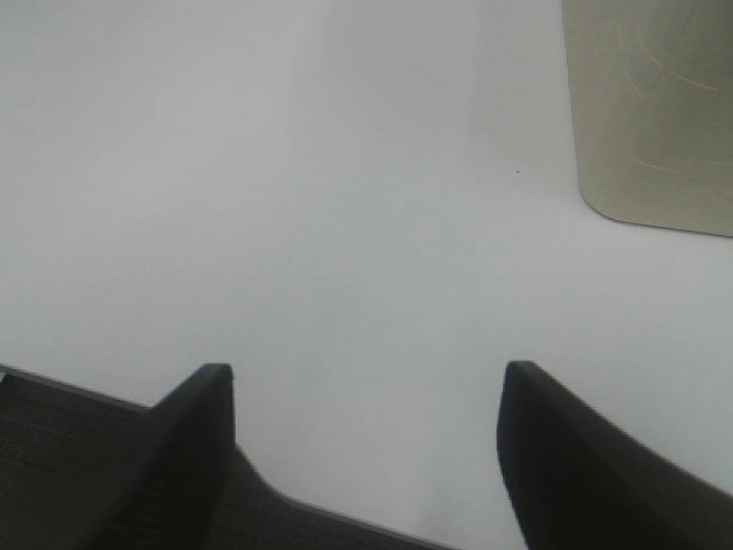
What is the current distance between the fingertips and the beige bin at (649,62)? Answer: 30.2 centimeters
